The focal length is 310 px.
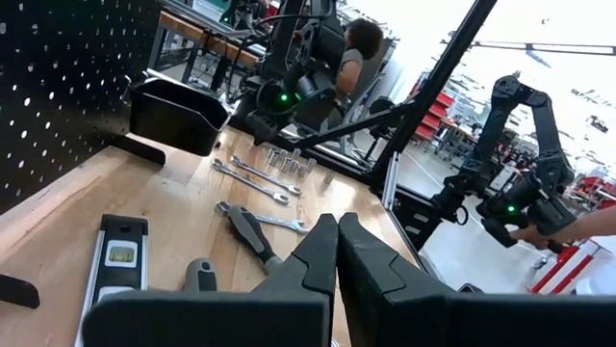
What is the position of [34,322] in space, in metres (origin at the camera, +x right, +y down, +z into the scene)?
(-0.185, 0.098, 0.208)

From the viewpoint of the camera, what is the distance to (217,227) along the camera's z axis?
1.258ft

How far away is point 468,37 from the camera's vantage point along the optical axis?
0.670 metres

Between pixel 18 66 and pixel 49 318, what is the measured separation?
180mm

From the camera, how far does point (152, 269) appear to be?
28.7cm

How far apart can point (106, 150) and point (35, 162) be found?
0.138m

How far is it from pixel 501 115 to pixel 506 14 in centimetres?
438.6

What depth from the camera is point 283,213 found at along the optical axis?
0.491 metres

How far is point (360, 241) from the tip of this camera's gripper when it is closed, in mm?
27

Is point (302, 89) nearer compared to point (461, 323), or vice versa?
point (461, 323)

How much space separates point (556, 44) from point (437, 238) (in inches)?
118.30

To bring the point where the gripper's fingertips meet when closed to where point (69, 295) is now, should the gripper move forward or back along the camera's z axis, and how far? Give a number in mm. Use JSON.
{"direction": "forward", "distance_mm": 123}

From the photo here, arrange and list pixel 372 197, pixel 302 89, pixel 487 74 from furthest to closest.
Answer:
pixel 487 74
pixel 372 197
pixel 302 89

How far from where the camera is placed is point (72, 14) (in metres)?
0.257

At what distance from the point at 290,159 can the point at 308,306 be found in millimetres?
673

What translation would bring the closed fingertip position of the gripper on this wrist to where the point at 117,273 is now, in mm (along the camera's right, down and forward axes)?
(-167, 59, 142)

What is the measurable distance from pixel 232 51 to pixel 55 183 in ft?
6.099

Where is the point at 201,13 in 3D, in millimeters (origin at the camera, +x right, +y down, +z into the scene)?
(-710, -1062, 2022)

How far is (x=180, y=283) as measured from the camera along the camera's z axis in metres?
0.287

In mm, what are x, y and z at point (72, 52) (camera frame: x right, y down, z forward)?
(-211, -110, 274)

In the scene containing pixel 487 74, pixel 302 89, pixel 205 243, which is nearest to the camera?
pixel 205 243

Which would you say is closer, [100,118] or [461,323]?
[461,323]

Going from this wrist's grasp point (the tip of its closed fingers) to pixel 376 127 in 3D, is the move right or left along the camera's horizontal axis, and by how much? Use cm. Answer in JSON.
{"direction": "right", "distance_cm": 16.5}

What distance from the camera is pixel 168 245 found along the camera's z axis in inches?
12.69

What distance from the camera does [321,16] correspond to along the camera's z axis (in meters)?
0.538

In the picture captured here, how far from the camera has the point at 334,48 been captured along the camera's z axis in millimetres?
545

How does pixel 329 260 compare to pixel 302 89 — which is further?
pixel 302 89
